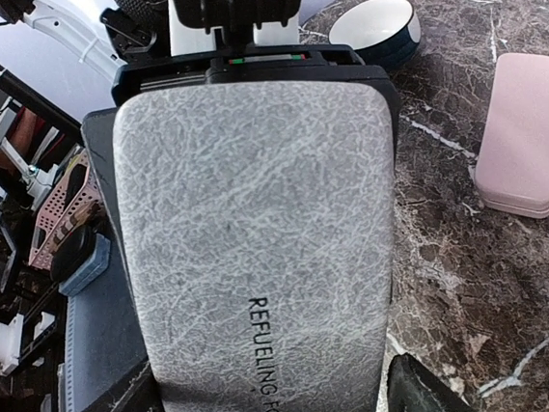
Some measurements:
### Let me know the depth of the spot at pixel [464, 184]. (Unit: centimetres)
25.6 cm.

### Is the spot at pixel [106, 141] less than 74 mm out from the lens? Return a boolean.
False

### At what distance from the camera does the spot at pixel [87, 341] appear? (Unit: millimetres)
478 mm.

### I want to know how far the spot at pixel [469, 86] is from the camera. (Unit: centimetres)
29.4 cm.

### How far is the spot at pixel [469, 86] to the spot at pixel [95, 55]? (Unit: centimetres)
42.5 cm.

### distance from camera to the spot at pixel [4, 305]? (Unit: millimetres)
2367 mm.

